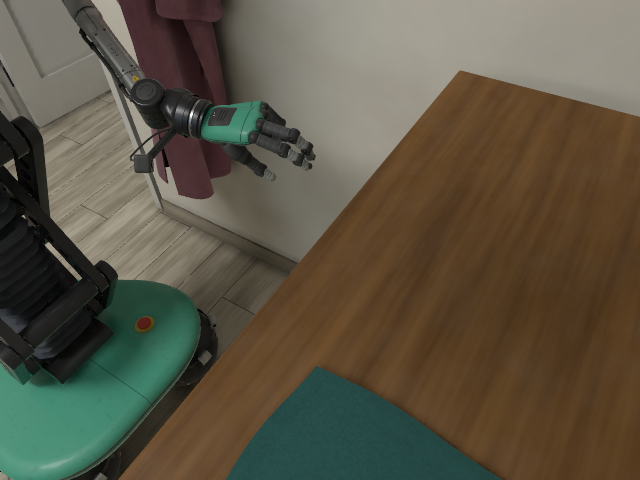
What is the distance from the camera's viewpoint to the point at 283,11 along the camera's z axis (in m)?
0.99

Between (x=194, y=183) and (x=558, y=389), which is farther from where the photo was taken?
(x=194, y=183)

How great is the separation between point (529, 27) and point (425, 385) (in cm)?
60.2

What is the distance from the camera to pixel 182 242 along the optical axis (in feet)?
5.83

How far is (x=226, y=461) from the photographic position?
1.298ft

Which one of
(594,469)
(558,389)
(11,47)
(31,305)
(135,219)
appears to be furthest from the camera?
(11,47)

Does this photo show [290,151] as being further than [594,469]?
Yes

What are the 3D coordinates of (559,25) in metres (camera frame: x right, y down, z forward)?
(0.355, -0.318, 0.734)

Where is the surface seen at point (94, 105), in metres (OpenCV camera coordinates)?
(-1.090, -0.650, 2.398)

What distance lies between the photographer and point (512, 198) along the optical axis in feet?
1.92

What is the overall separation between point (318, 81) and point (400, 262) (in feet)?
2.13

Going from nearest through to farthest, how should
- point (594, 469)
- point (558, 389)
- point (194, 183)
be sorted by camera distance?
point (594, 469)
point (558, 389)
point (194, 183)

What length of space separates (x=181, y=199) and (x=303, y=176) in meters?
0.64

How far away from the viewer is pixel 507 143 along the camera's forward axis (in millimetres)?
654

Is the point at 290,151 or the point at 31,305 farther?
the point at 31,305

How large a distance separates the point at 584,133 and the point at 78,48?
2.29m

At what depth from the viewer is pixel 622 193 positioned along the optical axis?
583 millimetres

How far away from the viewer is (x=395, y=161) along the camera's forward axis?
2.090 feet

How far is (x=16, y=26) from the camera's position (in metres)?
2.03

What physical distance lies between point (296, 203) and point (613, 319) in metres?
1.00

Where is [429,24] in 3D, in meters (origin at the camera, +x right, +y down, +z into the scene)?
(0.186, -0.366, 0.842)

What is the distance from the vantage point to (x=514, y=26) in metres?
0.77

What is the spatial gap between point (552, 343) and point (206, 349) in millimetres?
1023
